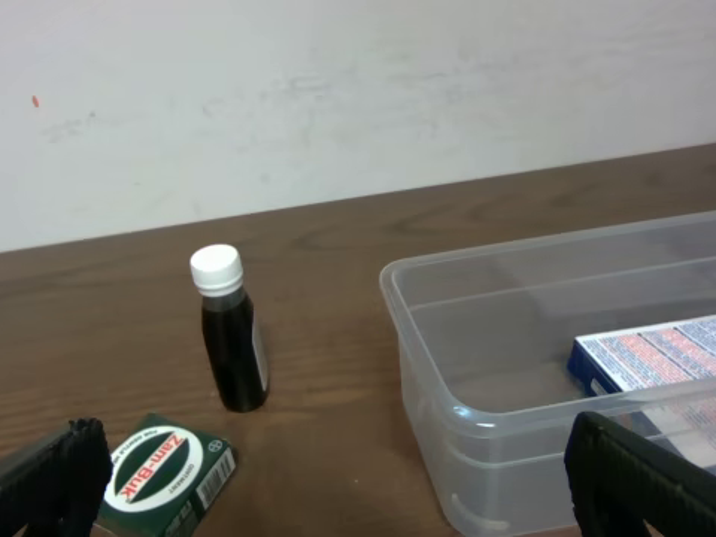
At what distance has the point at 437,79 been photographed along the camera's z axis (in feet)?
1.92

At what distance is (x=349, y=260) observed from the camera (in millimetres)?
506

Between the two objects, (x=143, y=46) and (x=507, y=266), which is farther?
(x=143, y=46)

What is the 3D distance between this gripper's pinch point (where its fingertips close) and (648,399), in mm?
180

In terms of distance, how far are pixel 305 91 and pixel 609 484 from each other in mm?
542

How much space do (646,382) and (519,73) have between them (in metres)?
0.42

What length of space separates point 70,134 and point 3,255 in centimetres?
17.5

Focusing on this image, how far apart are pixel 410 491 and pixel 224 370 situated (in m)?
0.14

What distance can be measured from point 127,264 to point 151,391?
21.5 centimetres

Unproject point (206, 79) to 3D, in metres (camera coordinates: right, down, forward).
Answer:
(-0.169, -0.210, 0.528)

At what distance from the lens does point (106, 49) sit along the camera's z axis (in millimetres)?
491

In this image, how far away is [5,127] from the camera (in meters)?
0.50

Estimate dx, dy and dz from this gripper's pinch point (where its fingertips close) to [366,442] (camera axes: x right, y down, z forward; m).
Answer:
(0.012, 0.079, 0.220)

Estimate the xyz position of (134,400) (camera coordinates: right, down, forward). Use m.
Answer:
(-0.167, 0.099, 0.351)

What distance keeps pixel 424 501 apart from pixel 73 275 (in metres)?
0.44

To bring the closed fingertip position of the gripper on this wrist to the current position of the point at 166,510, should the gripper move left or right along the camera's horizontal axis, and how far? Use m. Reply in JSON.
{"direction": "left", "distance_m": 0.095}

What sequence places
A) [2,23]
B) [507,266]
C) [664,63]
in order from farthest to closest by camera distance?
[664,63]
[2,23]
[507,266]

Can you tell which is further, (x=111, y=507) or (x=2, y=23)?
(x=2, y=23)

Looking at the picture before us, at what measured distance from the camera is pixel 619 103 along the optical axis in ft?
2.12

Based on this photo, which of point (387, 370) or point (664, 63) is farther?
point (664, 63)

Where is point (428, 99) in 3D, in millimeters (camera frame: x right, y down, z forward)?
(85, -205, 593)

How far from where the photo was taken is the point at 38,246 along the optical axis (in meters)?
0.57

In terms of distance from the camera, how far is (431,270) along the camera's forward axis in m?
0.31

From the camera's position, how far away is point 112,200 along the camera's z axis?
567 millimetres

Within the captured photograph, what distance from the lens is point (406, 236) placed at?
1.784 feet

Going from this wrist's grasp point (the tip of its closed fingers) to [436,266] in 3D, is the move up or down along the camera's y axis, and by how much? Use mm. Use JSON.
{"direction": "up", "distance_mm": 35}

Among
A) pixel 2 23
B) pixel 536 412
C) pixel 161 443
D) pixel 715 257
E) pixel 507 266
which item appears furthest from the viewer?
pixel 2 23
